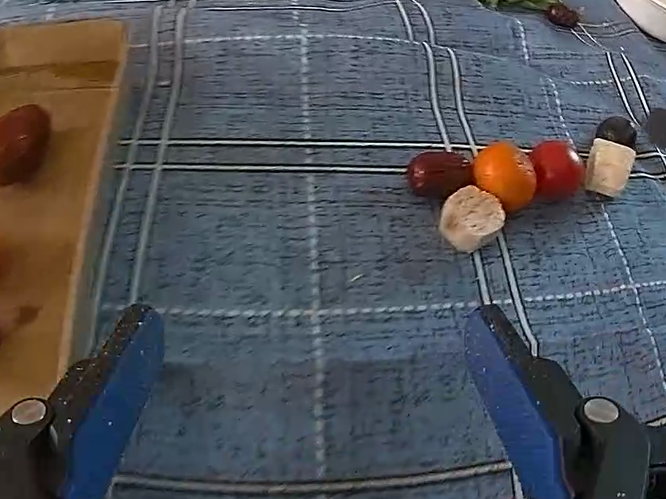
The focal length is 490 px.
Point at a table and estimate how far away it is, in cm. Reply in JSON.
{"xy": [318, 90], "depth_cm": 26.0}
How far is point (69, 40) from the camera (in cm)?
22.1
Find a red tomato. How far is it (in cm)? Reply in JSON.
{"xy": [558, 168], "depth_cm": 21.6}
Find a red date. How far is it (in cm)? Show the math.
Pixel: (436, 173)
Edge pixels: (440, 150), (440, 200)
Size in pixels = 200 − 150 = 50 px
Physical size ≈ 2.3 cm
Depth = focal length × physical size / size in pixels = 490 × 2.3 / 50 = 22.5 cm
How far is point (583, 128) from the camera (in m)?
0.27
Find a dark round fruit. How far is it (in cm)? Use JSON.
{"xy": [616, 131], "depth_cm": 24.8}
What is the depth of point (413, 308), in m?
0.19
